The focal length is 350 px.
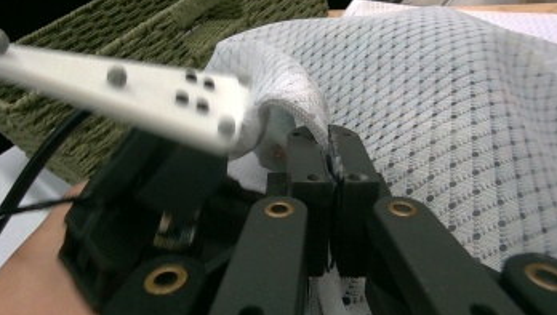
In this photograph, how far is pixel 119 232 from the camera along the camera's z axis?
13.7 cm

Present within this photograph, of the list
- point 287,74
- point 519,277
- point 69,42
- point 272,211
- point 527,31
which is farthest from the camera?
point 69,42

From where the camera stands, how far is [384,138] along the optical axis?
0.15 m

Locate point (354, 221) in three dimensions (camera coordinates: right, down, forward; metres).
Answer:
(0.018, 0.015, 0.080)

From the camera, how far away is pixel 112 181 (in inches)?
5.29

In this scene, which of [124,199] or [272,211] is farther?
[124,199]

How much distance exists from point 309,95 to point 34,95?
0.752 ft

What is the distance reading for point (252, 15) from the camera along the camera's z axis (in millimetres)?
375

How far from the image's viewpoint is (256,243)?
0.06 m

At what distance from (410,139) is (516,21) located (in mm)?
275

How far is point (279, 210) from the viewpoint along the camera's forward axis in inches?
2.99

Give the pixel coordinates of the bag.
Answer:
[482, 112]

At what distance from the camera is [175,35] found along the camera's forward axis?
1.038 feet

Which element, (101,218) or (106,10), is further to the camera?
(106,10)

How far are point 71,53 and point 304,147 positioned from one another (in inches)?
19.58

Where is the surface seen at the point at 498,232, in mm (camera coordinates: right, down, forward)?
(75, 26, 115)

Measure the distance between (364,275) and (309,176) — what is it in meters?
0.03

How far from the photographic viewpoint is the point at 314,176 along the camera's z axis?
0.08m
